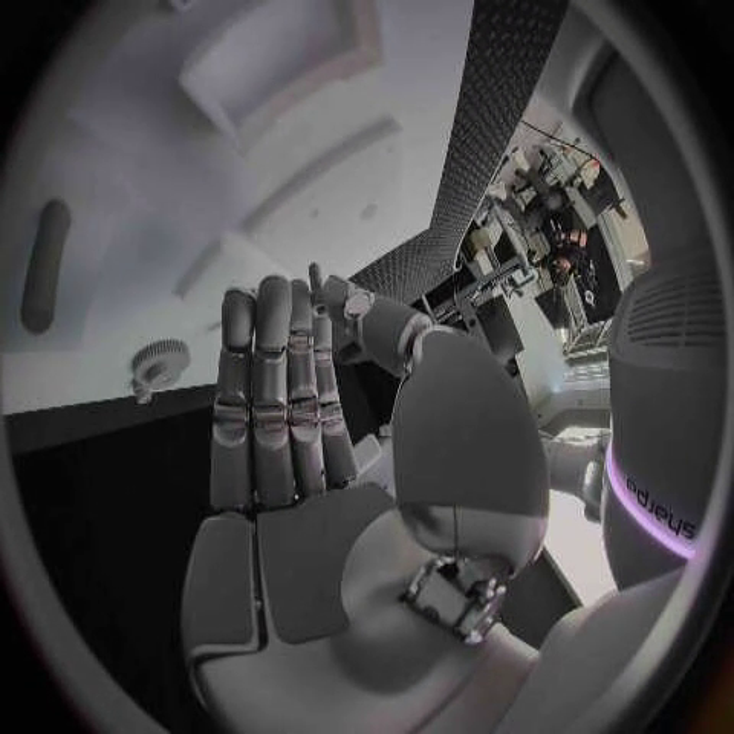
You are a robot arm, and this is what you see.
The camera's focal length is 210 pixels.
(1) Q: distance between the spot at (340, 228) and the spot at (251, 176)? Use cm.
Solution: 8.9
(2) So how far away from us is the spot at (340, 228) in this picture? Use cm.
Solution: 16.0
(3) Please give distance of the spot at (444, 242) from the spot at (280, 191). Use cm.
Solution: 30.5
(4) From where this photo was taken, how far away is the spot at (444, 242)? Use cm.
Solution: 31.9
(5) Next, the distance between the spot at (300, 269) and the spot at (439, 181). Use cm.
Solution: 15.6
